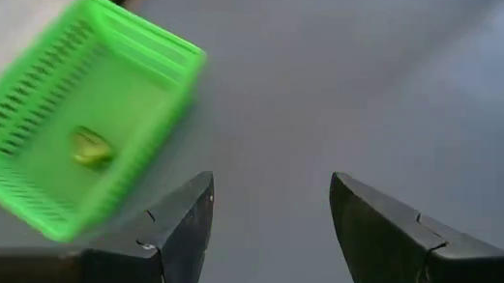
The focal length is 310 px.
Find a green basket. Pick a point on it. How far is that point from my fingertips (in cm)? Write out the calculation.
Where the fingertips would meet: pixel (275, 186), depth ≈ 11.0 cm
Green basket: pixel (101, 78), depth ≈ 27.1 cm
Ahead = object depth - fingertip depth = 27.1 - 11.0 = 16.1 cm
Right of the fingertips ≈ -13.7 cm
Down from the fingertips ≈ -6.5 cm
Total distance = √(ahead² + right² + down²) = √(16.1² + (-13.7)² + (-6.5)²) = 22.1 cm
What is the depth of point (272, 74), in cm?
28.0
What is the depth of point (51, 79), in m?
0.24
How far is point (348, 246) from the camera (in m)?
0.09
